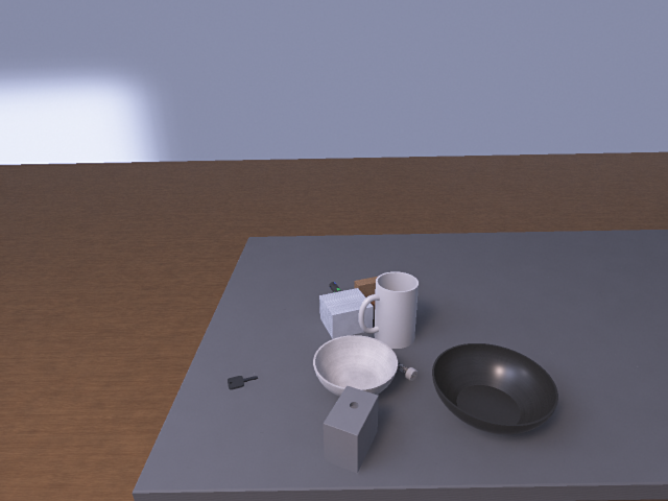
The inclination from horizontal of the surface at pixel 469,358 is 57 degrees.
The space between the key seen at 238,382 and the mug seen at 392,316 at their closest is 18.5 cm.
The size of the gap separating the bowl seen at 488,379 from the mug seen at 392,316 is 8.8 cm.
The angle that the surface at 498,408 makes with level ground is 0 degrees.
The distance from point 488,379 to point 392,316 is 17.3 cm.
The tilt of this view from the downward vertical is 66 degrees.
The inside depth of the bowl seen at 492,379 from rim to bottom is 4.9 cm.
